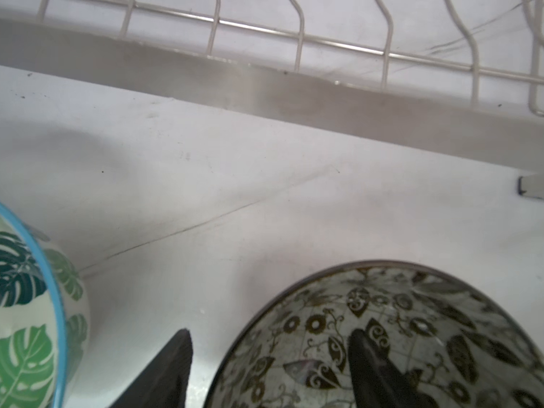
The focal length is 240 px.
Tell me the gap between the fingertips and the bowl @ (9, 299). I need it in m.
0.134
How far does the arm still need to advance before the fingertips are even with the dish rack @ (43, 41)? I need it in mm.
36
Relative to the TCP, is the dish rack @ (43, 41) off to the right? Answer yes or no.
No
